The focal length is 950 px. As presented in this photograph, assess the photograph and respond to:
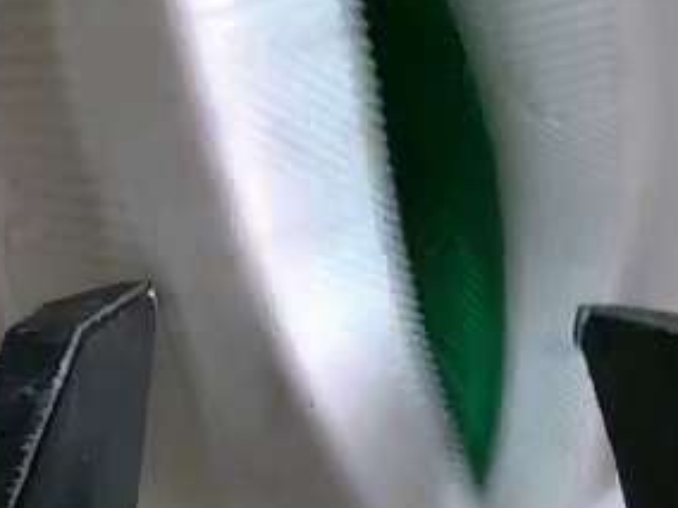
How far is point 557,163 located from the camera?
117mm

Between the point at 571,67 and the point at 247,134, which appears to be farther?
the point at 571,67

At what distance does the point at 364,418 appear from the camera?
96 mm

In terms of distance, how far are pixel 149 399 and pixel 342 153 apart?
3.7 cm

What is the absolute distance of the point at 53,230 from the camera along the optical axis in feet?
0.32

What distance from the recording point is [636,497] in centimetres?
9.8

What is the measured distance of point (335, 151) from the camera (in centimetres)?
8.7

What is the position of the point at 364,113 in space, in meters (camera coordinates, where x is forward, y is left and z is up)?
(0.090, -0.002, 0.013)

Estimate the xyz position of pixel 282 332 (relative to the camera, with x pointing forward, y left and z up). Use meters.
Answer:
(0.086, 0.005, -0.007)

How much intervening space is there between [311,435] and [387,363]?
0.01 m

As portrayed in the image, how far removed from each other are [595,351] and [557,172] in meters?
0.02

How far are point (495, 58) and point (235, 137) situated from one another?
0.04m

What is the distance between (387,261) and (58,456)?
39mm

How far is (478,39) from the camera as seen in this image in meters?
0.11

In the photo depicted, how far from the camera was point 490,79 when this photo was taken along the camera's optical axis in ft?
0.37

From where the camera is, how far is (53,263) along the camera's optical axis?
0.328ft

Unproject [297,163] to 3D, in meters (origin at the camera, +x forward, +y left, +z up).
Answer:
(0.084, 0.004, 0.008)

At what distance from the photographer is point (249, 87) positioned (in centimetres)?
8.0
